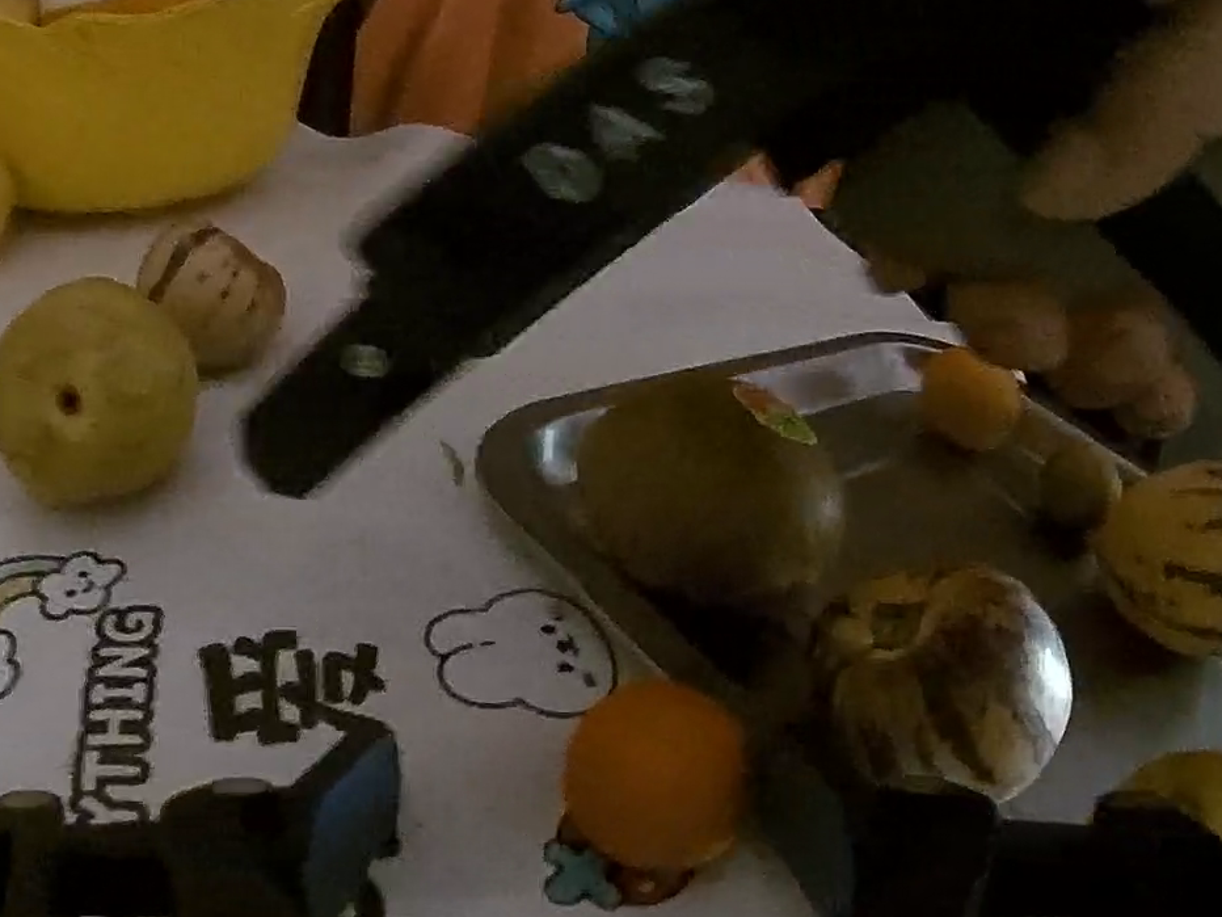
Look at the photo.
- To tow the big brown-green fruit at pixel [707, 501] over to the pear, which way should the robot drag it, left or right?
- left
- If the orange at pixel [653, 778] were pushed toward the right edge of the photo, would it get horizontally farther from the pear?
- yes
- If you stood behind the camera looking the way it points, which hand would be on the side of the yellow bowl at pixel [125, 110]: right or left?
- left
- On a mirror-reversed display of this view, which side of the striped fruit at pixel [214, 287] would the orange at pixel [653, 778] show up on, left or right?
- left
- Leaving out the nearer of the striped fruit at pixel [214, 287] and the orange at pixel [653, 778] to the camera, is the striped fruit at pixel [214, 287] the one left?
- yes
